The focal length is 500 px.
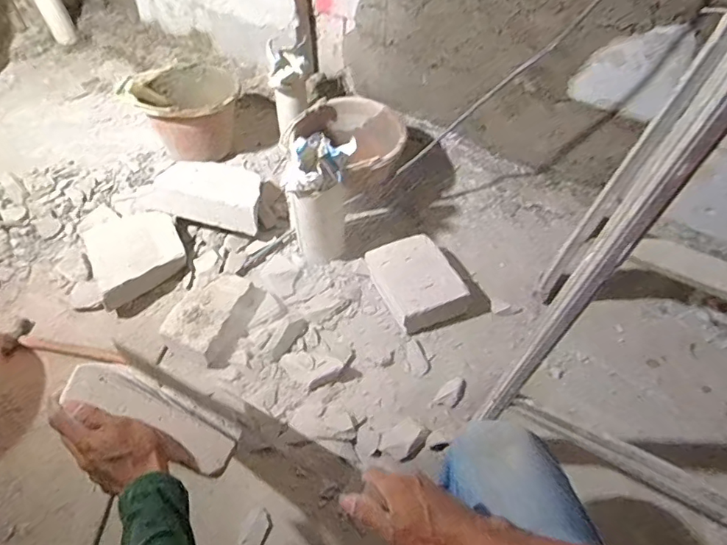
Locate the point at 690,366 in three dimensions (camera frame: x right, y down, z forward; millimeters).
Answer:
(637, 185, 1059)

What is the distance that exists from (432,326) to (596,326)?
1.119 feet

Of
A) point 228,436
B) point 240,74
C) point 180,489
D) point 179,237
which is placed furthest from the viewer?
point 240,74

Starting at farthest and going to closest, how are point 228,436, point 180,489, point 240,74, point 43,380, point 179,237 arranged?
point 240,74
point 179,237
point 43,380
point 228,436
point 180,489

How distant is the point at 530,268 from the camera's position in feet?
3.948

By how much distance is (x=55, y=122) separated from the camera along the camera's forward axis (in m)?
1.551

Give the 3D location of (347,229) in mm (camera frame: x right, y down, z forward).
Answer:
(-43, -108, 1249)

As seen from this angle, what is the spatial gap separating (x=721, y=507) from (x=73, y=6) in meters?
2.354

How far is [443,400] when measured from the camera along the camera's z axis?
3.233 ft

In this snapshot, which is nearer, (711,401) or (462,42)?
(711,401)

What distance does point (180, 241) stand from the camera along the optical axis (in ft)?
3.769

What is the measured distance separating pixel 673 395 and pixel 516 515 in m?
0.602

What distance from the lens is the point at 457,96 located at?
53.09 inches

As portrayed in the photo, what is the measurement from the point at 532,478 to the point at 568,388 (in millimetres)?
454

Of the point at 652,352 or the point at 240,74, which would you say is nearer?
the point at 652,352

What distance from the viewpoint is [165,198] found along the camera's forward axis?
116.7 cm

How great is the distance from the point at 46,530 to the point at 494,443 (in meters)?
0.795

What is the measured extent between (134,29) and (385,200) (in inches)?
50.12

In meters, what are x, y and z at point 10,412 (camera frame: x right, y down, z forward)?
(-0.725, 0.289, 0.960)

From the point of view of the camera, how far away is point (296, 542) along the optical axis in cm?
83.0

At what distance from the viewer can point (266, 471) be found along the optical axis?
892mm

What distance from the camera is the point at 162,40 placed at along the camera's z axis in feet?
5.749

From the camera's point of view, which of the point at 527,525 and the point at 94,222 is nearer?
the point at 527,525
